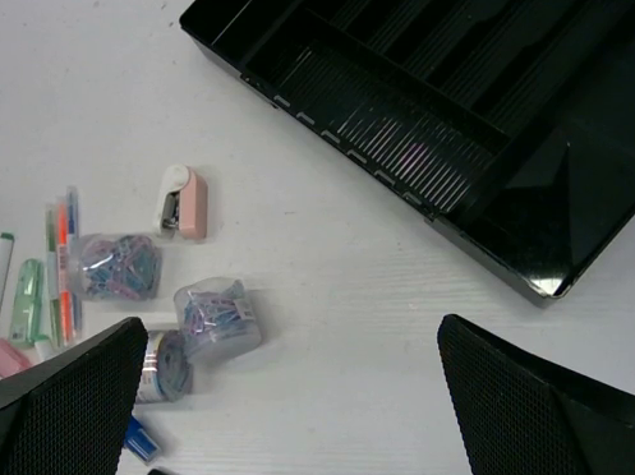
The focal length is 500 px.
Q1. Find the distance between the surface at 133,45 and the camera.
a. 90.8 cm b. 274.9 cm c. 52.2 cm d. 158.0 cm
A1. c

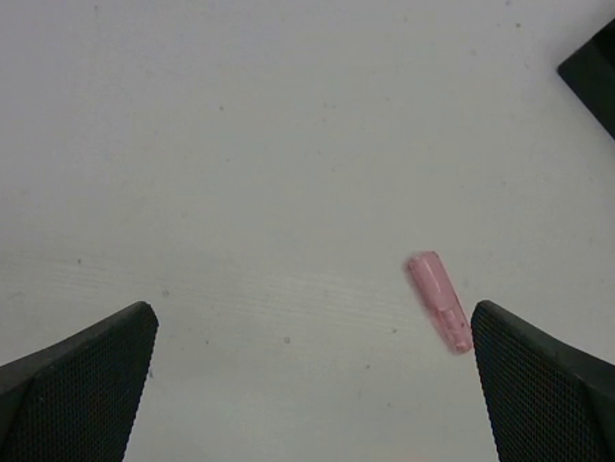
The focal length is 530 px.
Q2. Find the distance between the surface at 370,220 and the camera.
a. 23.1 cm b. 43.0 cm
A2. b

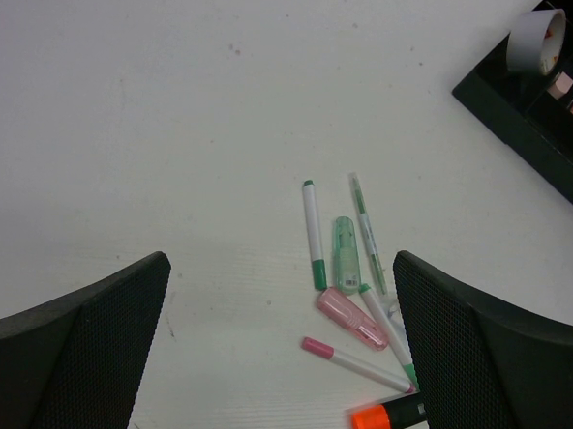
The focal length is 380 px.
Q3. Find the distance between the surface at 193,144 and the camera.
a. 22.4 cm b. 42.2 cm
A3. b

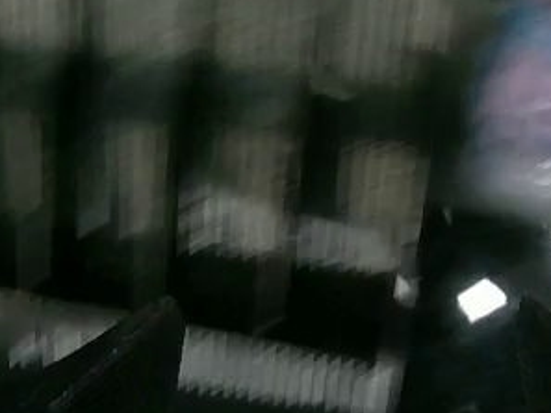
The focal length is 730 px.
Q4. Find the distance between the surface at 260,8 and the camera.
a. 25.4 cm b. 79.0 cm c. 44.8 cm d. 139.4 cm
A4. a

